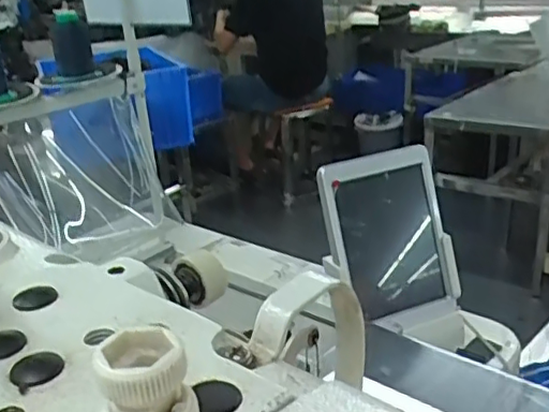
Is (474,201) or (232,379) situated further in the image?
(474,201)

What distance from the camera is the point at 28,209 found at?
2.916 ft

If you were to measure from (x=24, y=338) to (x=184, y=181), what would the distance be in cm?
186.0

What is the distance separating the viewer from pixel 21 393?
0.141 metres

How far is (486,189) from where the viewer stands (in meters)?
1.749

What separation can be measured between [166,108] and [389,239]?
3.497 ft

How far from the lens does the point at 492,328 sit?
2.646 ft

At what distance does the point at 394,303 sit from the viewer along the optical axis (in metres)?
0.777

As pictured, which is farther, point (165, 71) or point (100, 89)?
point (165, 71)

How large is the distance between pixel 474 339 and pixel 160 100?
1.151 m

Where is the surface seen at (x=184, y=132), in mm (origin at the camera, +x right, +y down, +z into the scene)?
(-246, -202, 1738)

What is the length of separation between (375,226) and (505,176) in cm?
144.9

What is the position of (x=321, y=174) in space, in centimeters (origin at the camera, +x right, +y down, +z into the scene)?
(5.3, -3.6, 73.5)

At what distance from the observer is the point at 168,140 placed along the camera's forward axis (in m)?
1.782

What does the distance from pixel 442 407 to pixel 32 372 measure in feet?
1.390

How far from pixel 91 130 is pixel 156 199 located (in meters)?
0.186

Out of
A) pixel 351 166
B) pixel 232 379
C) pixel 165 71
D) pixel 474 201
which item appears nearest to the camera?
pixel 232 379

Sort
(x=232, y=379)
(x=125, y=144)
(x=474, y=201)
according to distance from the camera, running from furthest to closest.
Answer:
1. (x=474, y=201)
2. (x=125, y=144)
3. (x=232, y=379)

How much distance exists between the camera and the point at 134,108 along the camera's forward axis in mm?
1010

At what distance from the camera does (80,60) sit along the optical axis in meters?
0.922

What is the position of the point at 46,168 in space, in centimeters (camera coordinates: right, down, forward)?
(-32.5, -5.3, 89.5)

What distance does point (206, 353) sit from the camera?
15.2cm

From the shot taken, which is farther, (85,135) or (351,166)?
(85,135)
